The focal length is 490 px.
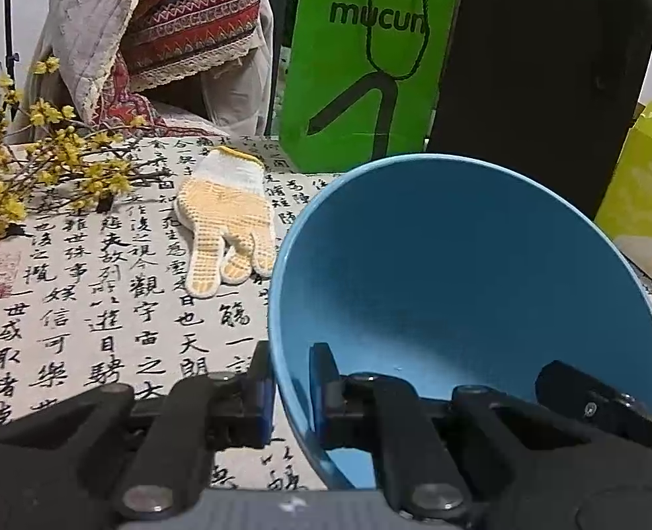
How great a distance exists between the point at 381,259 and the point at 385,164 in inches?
1.61

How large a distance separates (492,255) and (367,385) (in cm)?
12.6

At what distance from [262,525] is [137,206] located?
1.572 feet

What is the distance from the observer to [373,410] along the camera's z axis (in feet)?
0.313

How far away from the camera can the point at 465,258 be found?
211 millimetres

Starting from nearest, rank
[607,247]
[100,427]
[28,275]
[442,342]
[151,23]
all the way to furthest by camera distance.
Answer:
[100,427]
[607,247]
[442,342]
[28,275]
[151,23]

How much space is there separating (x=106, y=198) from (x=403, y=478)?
49.8 centimetres

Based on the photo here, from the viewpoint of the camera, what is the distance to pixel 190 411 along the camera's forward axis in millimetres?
86

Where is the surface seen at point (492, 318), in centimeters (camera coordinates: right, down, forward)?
(7.5, 2.5, 21.5)

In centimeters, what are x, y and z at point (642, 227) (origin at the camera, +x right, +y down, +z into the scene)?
(41.2, -4.1, 54.7)

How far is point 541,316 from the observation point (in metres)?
0.204

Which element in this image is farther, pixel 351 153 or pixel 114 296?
pixel 351 153

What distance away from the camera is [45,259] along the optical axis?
0.393 meters

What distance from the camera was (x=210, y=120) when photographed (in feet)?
3.959

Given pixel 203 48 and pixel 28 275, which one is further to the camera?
pixel 203 48

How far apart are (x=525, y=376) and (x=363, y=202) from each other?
0.107 meters

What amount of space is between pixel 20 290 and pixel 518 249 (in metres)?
0.371

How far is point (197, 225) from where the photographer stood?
0.445 meters

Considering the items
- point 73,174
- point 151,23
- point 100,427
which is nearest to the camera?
point 100,427

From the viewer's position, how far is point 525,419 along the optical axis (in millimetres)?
86

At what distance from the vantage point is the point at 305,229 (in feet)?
0.532

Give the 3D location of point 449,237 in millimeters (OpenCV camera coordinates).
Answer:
(53, -11, 208)

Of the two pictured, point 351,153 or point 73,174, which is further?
point 351,153
